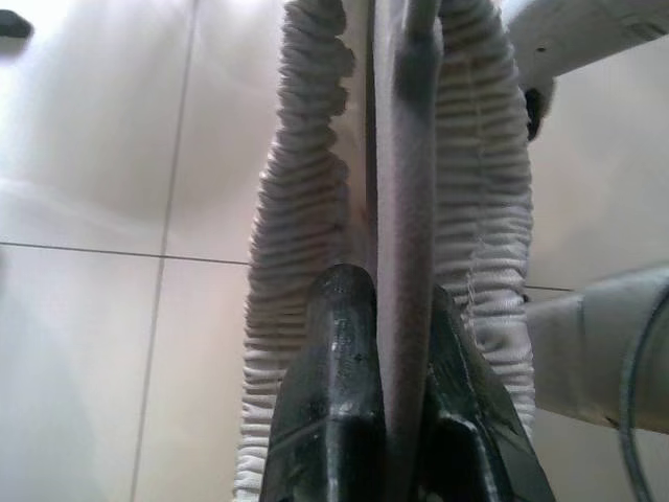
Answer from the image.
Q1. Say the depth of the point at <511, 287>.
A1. Approximately 4.4 inches

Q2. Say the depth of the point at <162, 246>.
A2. Approximately 31.8 inches

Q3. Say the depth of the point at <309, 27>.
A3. Approximately 4.3 inches

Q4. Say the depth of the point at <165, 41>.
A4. Approximately 33.2 inches

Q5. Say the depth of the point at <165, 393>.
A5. Approximately 30.7 inches

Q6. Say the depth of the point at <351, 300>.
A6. Approximately 2.8 inches

